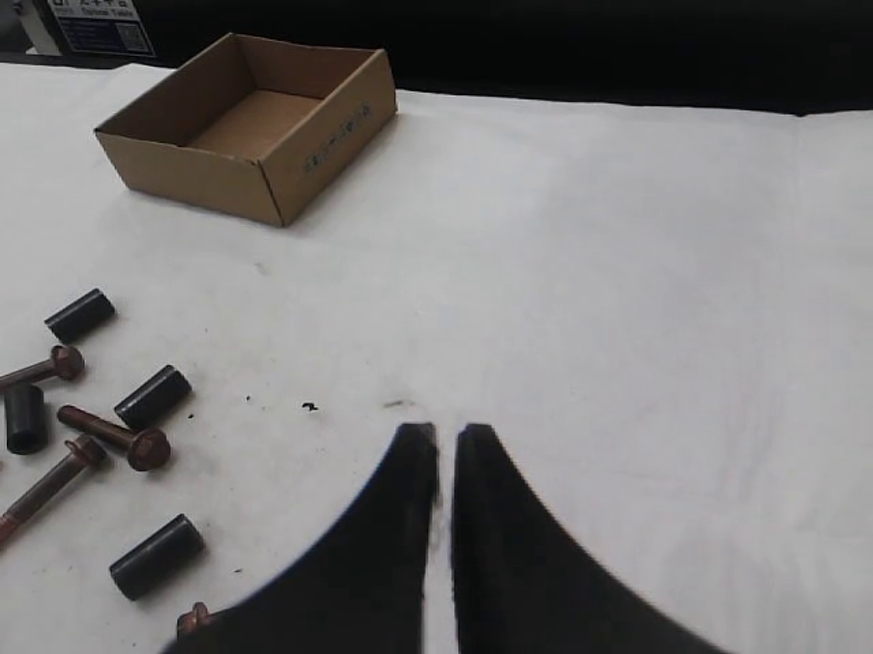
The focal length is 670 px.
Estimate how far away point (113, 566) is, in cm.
27.5
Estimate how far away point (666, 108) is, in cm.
48.5
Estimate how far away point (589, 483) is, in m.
0.289
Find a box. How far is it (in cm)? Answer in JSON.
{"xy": [315, 156], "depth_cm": 45.0}
